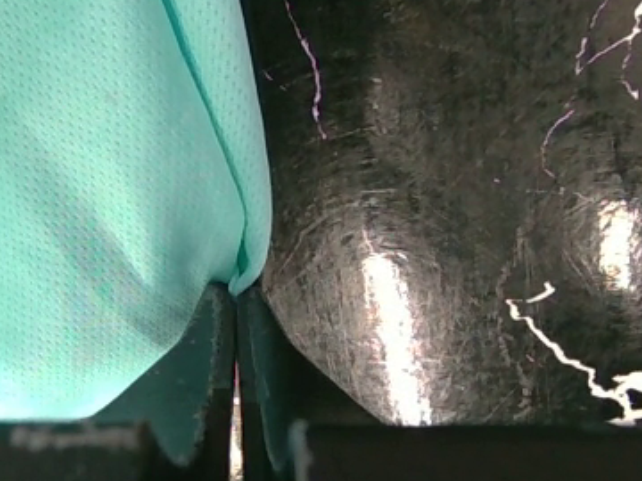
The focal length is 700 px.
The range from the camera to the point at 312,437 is 0.035 meters.
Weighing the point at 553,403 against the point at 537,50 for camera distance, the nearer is the point at 537,50.
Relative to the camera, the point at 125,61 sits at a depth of 0.114 meters.
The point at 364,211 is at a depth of 0.140 meters.
